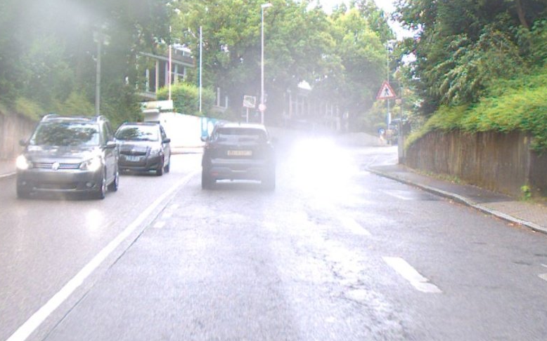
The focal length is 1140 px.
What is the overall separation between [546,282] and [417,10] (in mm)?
27471

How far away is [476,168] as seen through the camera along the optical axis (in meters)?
30.3

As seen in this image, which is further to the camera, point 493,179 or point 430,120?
point 430,120

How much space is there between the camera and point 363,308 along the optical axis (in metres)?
9.63

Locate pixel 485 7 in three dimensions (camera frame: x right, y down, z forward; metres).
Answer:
(5.98, -4.39, 31.88)

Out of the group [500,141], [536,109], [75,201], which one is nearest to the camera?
[75,201]

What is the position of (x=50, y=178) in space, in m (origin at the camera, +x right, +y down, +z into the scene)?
(-4.54, 0.15, 23.12)

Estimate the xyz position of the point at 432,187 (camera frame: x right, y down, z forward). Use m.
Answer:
(4.09, 0.42, 29.40)

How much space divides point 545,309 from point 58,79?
3832cm

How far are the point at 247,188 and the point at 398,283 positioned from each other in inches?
621

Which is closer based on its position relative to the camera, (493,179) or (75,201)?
(75,201)

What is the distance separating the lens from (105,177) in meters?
23.3

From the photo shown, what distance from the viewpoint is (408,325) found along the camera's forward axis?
8865 mm

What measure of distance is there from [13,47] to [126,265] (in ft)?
94.4

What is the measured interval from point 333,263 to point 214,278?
1.97 meters

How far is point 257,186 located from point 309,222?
9.27 metres

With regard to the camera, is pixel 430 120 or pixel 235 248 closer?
pixel 235 248

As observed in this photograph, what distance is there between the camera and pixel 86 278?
10924 millimetres

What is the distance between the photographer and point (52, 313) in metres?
8.92

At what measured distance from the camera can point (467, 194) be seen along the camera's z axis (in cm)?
2531

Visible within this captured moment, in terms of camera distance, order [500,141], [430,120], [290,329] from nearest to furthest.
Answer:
[290,329], [500,141], [430,120]

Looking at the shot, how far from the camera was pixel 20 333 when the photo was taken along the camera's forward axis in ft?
26.7

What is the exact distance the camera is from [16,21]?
133 ft
